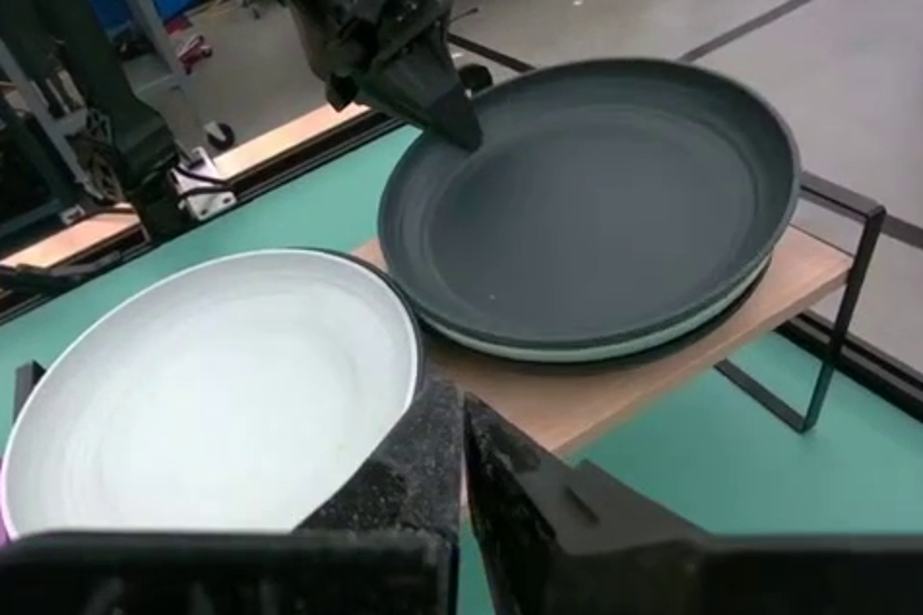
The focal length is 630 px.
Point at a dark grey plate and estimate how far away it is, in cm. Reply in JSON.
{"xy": [572, 235], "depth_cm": 31.6}
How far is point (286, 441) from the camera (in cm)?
28.3
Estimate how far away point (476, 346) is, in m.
0.284
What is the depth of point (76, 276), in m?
0.696
